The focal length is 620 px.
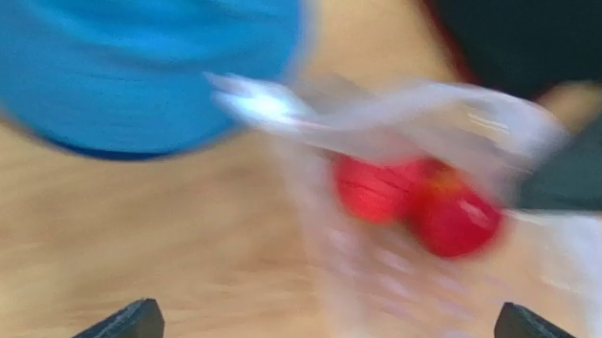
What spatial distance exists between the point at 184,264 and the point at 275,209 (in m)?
0.080

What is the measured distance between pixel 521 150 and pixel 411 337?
29.2cm

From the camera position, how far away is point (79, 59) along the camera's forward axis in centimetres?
39.0

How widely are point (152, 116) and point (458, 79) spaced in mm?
273

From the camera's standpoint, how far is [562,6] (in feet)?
1.850

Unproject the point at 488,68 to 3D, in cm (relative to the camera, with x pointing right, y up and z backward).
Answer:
(15.7, 8.3, -52.1)

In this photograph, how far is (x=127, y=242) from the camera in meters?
0.425

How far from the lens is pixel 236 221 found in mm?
454

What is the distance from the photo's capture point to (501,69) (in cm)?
52.3

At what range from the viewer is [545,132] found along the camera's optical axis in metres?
0.211

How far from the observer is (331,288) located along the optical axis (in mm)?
462

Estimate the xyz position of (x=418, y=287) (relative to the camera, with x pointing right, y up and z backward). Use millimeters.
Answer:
(93, -94, -480)

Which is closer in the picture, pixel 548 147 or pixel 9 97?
pixel 548 147

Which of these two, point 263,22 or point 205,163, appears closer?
point 263,22

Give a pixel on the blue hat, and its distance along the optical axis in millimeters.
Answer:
(128, 20), 392 millimeters

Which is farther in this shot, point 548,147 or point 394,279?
point 394,279

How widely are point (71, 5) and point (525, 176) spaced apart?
28.1 centimetres

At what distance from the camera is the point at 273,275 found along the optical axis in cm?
45.1
